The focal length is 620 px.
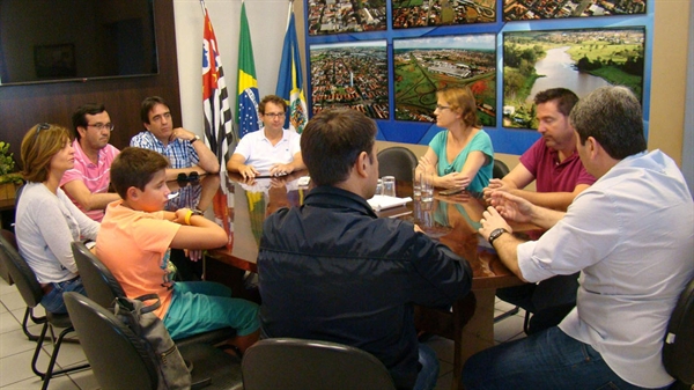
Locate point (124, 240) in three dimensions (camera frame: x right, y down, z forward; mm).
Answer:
(-787, 160, 2201)

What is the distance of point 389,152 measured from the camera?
4.05m

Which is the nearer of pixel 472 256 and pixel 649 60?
pixel 472 256

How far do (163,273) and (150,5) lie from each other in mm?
3755

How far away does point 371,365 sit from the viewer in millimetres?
1390

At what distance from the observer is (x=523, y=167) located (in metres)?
3.11

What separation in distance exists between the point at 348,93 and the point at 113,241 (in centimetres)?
380

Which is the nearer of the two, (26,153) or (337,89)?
(26,153)

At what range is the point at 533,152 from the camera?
3059 millimetres

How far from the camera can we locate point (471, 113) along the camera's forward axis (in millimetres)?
3354

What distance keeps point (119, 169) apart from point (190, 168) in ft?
6.17

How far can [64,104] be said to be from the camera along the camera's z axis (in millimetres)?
4965

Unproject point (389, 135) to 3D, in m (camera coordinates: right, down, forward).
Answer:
(0.37, -0.52, 5.49)

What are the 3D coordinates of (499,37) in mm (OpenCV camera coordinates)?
(1100, -1137, 4500)

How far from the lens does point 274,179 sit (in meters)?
3.83

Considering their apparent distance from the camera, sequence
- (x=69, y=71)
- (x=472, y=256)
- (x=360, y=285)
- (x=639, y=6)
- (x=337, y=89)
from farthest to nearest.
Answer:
(x=337, y=89) → (x=69, y=71) → (x=639, y=6) → (x=472, y=256) → (x=360, y=285)

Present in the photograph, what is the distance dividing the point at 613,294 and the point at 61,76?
4498 mm

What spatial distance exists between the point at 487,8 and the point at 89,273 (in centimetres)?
347

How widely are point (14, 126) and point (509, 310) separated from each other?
151 inches

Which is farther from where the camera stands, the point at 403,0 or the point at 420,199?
the point at 403,0

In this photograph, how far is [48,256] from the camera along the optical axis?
268cm

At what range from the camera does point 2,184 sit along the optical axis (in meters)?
4.45

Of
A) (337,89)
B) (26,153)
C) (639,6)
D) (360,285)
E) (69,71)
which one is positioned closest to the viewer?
(360,285)
